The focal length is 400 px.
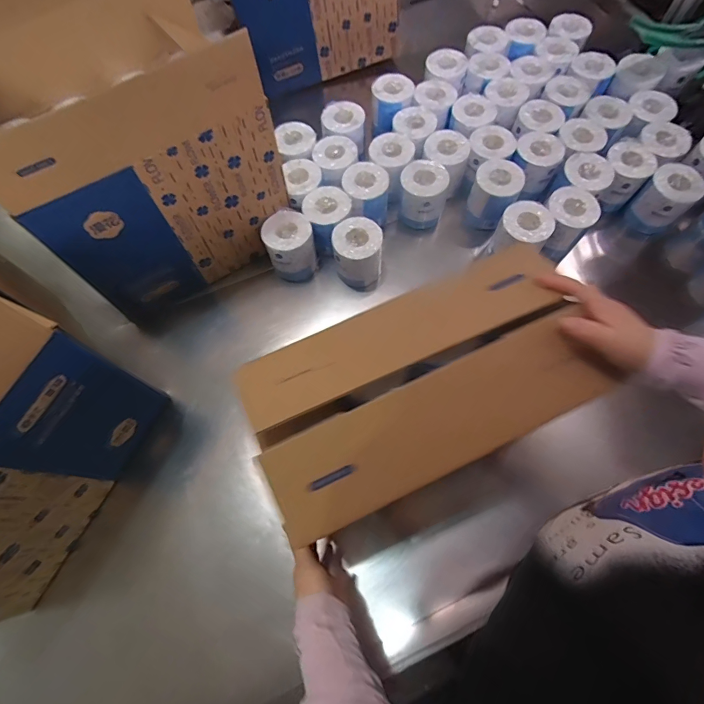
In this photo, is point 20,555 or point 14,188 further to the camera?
point 20,555

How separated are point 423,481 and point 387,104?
922 millimetres

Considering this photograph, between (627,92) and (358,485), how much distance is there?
119.2 cm

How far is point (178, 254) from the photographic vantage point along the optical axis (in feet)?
2.544

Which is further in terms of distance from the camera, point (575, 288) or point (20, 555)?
point (20, 555)

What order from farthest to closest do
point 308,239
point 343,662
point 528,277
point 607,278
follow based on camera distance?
point 607,278
point 308,239
point 528,277
point 343,662

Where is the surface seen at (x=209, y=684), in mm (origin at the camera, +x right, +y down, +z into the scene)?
(-219, 512, 620)

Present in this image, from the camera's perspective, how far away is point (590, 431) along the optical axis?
4.002 feet

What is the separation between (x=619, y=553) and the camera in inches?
8.51

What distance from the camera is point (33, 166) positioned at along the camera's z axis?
1.694 feet

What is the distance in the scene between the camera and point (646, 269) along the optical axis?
1.044 metres

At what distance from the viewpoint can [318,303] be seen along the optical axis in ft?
2.841

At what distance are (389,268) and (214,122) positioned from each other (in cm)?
44.2

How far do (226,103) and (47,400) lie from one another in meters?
0.483

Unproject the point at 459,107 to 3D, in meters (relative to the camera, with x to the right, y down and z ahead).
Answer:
(0.252, -0.574, 0.944)

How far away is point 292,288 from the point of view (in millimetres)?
908

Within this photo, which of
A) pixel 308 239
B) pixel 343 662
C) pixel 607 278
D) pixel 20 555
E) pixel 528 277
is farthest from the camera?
pixel 607 278

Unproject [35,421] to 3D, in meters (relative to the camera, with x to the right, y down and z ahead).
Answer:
(-0.405, 0.088, 0.515)

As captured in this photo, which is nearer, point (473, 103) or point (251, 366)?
point (251, 366)

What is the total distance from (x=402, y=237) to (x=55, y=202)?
0.651 metres

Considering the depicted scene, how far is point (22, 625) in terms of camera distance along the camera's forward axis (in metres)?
0.668

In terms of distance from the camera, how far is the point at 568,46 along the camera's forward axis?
106.2cm

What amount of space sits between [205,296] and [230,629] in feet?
2.078
